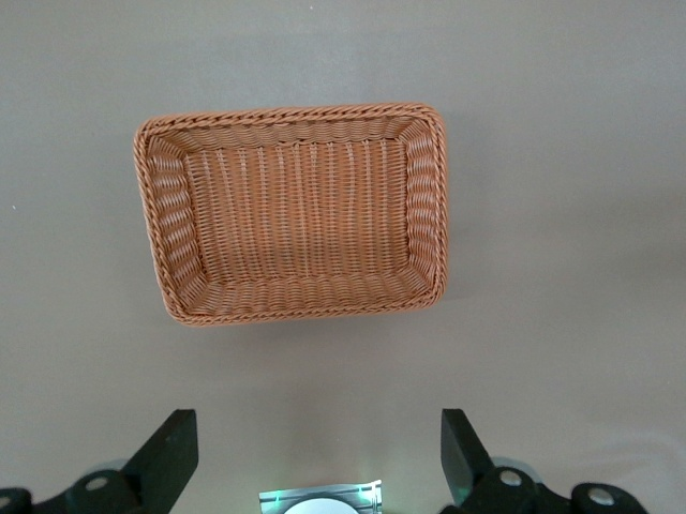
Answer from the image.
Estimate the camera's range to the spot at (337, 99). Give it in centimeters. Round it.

50 centimeters.

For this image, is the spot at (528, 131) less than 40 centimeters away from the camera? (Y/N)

N.

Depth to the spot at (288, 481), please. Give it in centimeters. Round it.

65 centimeters.

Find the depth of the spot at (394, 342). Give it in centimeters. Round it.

60 centimeters.

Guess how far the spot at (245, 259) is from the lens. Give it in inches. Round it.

21 inches.

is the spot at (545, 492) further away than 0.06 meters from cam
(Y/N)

Y.

